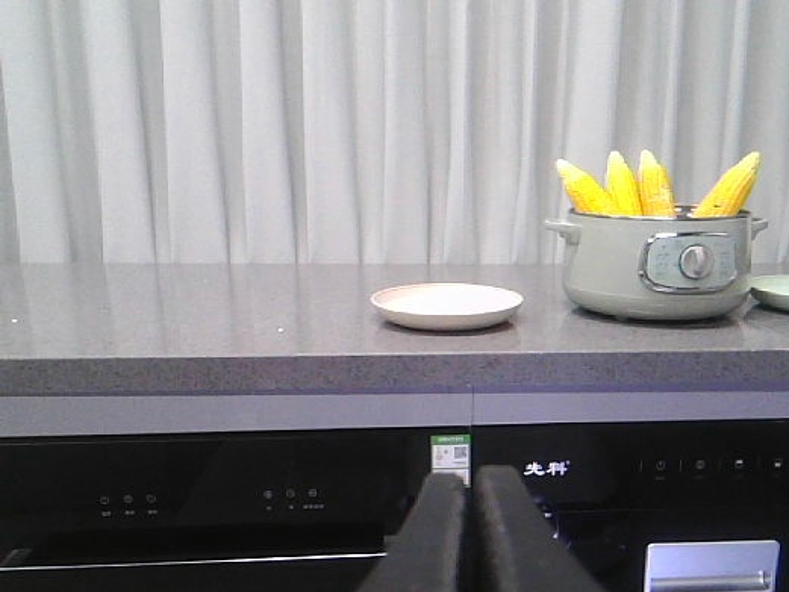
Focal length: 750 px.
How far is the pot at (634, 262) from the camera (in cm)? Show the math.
Real size ≈ 22.8 cm
Opposite edges: (565, 262), (750, 262)
Size in pixels = 750 − 565 = 185 px
Depth = focal length × real size ÷ size in pixels = 750 × 22.8 ÷ 185 = 92.4 cm
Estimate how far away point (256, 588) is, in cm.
84.6
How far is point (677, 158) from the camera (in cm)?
141.3
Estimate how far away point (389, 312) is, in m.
0.896
